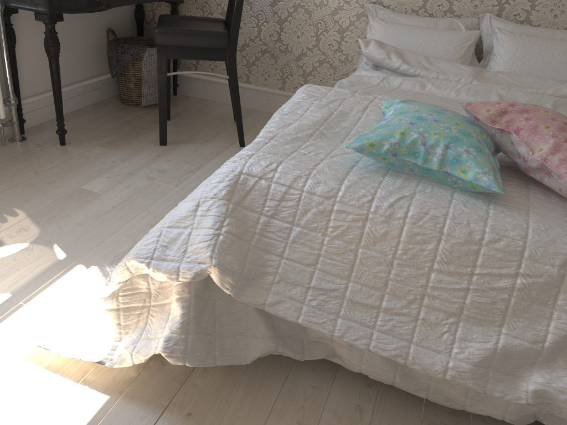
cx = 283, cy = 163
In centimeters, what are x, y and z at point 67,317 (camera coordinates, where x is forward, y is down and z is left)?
(131, 41, 58)

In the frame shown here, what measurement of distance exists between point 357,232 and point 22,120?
79.0 inches

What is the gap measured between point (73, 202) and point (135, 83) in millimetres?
1192

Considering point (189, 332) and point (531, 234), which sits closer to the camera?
point (531, 234)

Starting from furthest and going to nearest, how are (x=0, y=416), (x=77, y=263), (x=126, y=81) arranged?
(x=126, y=81)
(x=77, y=263)
(x=0, y=416)

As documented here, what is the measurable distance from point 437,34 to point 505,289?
5.24 feet

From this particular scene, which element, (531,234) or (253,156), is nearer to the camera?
(531,234)

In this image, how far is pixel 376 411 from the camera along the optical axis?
1.17m

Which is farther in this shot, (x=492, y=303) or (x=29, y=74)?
(x=29, y=74)

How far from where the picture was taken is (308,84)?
1751 millimetres

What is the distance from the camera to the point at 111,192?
201cm

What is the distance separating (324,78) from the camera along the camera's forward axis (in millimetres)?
2906

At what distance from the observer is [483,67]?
2.38 meters

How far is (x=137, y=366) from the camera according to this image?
123cm

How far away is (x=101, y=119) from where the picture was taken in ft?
8.98

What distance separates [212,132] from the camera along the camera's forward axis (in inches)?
107

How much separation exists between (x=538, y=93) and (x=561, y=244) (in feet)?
3.92

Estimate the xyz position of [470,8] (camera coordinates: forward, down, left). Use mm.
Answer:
(2493, -793, -954)

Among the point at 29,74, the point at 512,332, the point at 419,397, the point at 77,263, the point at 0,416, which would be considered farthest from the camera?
the point at 29,74

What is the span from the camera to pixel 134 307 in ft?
3.97

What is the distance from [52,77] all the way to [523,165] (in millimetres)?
1982

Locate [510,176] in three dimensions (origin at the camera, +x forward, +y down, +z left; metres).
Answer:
(1.27, 0.04, -0.59)

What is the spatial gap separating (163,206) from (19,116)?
103 cm
